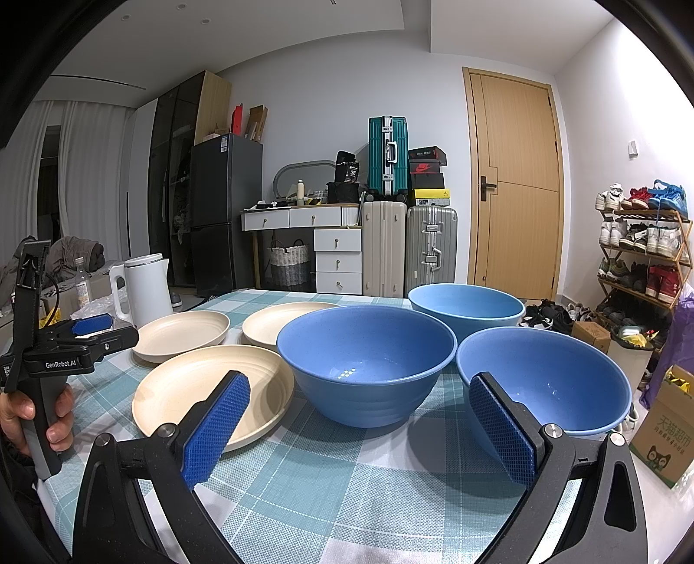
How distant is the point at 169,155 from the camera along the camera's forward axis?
216.0 cm

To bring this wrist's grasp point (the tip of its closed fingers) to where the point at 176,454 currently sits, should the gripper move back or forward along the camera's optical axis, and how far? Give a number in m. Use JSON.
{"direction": "back", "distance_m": 0.075}

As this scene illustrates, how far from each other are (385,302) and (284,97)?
2.88 metres

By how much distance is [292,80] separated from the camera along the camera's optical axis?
216.1 centimetres

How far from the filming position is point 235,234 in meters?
2.25

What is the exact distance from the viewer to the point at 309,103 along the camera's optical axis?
7.301ft

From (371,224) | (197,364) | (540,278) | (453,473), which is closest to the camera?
(453,473)

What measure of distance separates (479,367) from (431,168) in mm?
2083

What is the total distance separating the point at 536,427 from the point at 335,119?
2868 millimetres

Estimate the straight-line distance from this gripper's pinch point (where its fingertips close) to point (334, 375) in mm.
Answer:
209

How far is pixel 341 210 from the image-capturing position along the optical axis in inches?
80.25

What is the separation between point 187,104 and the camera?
196.3cm

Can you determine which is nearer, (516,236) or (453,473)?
(453,473)

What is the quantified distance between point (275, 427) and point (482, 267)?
2.59m

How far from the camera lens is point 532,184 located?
6.805ft

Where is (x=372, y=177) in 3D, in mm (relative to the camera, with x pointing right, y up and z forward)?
(99, 956, 1966)

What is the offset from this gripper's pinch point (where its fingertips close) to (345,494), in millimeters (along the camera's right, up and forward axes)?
(-14, -128, 49)

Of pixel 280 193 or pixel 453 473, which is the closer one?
pixel 453 473

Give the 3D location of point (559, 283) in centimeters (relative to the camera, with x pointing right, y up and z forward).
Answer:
(212.9, 14.9, 226.3)

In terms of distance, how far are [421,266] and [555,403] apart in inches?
71.68

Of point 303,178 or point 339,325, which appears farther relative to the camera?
point 303,178

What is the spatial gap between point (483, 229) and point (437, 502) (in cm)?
258.4

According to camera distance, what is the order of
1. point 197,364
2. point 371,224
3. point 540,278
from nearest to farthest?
point 197,364 → point 371,224 → point 540,278

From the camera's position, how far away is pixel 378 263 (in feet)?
6.77

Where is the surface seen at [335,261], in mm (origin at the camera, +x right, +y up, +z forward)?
(-205, 296, 2141)

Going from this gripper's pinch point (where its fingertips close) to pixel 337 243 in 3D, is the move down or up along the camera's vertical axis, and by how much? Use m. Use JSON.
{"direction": "up", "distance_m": 0.469}

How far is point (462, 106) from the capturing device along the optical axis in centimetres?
199.1
